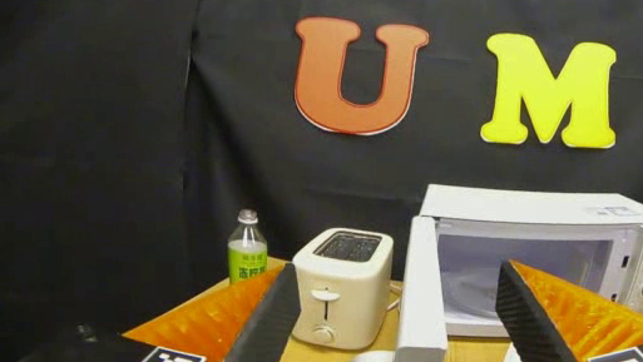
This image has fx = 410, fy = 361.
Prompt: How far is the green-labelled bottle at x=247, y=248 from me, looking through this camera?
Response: about 573 mm

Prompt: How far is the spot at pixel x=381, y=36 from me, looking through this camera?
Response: about 824 mm

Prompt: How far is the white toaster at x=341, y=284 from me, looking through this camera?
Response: about 501 mm

